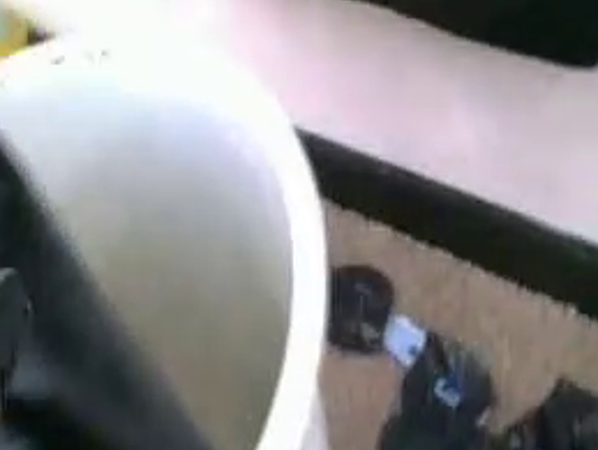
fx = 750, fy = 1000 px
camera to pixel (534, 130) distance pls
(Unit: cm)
49.2 cm.
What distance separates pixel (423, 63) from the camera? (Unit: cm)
51.0 cm.
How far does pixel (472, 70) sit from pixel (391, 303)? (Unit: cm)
16.3 cm.
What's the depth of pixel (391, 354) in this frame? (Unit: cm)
57.2 cm.
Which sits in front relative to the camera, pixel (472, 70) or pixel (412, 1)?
Pixel (412, 1).
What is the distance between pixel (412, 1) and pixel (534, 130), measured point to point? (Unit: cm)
13.3 cm.
